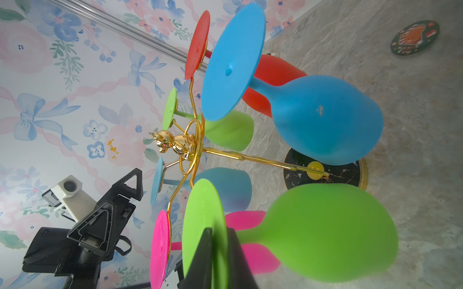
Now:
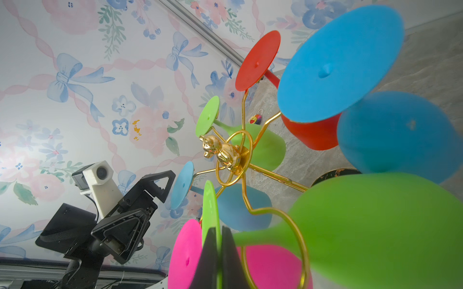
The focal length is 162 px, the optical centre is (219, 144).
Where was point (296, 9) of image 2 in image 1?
[227, 9]
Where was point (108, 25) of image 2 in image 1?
[63, 58]
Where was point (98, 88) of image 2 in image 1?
[65, 118]
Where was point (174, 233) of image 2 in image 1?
[173, 239]
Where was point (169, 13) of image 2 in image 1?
[121, 35]
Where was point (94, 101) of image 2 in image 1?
[64, 131]
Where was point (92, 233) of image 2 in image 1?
moved
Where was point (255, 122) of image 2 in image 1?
hidden
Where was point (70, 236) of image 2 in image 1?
moved
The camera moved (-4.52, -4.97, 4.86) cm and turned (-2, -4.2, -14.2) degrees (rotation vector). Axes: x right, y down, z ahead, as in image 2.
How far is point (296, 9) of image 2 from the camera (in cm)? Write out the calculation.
In image 1: (227, 9)
Lens distortion: small, but non-square pixels can throw off triangulation
Depth by eye ≈ 44.1 cm
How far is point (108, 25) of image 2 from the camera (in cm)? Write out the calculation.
In image 1: (63, 58)
Lens distortion: small, but non-square pixels can throw off triangulation
Depth by eye ≈ 55.0 cm
